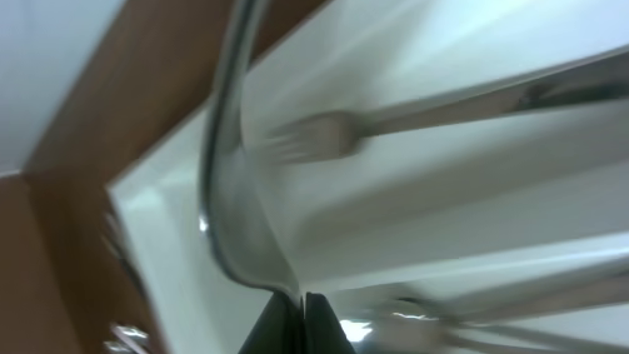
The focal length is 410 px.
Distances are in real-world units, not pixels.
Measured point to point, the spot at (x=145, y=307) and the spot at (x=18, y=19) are 349 mm apart.
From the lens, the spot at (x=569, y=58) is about 154 mm away.
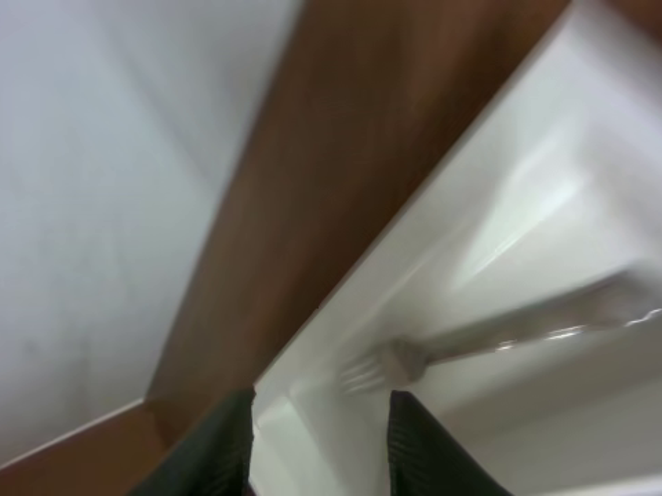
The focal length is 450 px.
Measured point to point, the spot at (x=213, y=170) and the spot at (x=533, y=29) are 252 mm apart.
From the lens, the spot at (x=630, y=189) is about 154 mm away.
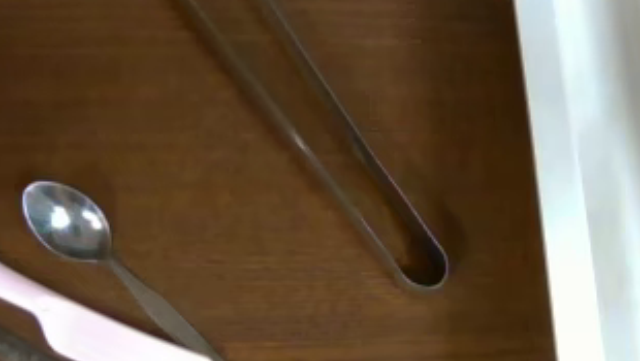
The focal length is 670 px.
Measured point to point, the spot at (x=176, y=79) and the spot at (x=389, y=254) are 131 mm apart.
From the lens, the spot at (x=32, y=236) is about 307 mm away.
